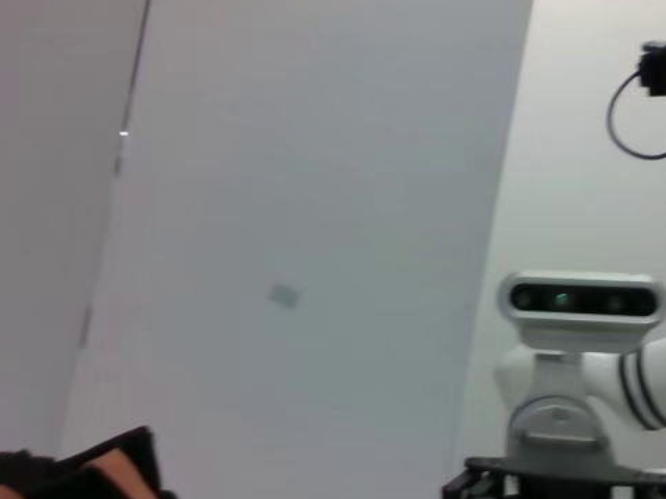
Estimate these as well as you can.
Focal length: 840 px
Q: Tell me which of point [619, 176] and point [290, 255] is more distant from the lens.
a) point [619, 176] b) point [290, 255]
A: a) point [619, 176]
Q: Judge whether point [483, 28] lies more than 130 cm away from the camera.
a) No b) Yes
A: a) No
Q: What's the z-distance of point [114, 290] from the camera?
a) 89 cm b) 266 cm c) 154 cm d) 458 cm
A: a) 89 cm
